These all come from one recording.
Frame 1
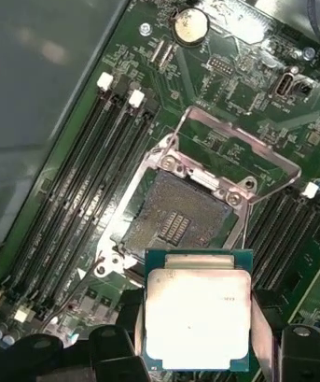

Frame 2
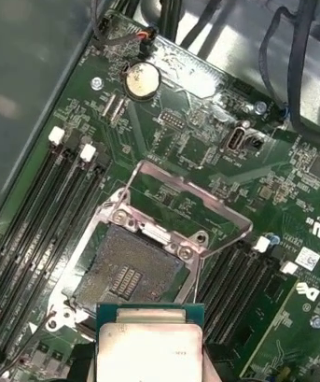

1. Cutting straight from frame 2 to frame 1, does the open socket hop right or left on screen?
right
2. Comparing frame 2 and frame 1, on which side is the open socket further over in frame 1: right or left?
right
